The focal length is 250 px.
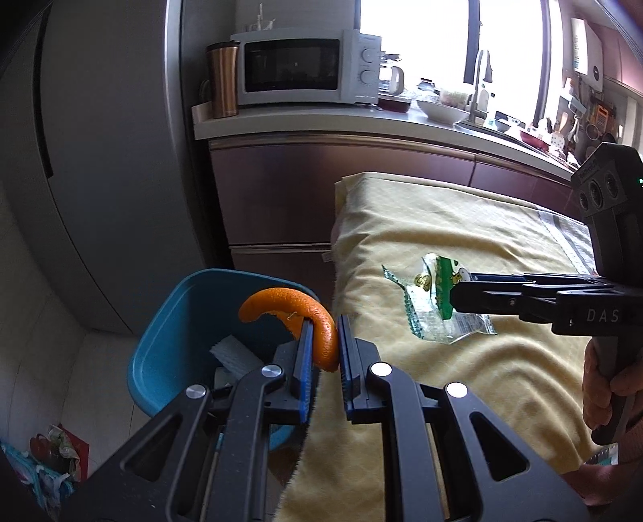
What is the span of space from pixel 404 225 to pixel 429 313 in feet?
0.55

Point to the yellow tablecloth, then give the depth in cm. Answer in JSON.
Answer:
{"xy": [462, 361], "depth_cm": 15.7}

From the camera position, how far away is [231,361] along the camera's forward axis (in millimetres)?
304

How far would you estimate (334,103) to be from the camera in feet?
2.16

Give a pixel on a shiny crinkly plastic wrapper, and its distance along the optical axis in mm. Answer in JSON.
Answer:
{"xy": [440, 305], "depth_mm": 138}

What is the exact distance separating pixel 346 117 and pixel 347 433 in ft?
1.87

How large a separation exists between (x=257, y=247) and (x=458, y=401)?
2.317ft

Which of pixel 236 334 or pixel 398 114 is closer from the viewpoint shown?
pixel 236 334

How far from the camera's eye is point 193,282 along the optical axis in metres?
0.29

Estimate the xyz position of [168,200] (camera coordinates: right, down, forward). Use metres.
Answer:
(-0.363, -0.139, 0.483)

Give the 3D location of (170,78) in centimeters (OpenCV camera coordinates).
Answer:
(-31.0, -36.7, 32.3)

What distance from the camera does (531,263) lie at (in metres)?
0.25

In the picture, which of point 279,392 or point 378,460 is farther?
point 378,460

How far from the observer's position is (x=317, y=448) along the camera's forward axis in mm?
123

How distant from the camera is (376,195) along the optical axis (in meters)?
0.35

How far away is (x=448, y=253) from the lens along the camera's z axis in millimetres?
259

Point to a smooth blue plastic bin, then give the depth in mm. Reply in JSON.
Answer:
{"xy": [177, 329], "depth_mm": 265}

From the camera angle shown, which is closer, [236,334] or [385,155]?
[236,334]

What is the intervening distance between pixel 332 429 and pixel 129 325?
3.467 feet

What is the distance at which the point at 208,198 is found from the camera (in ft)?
2.01
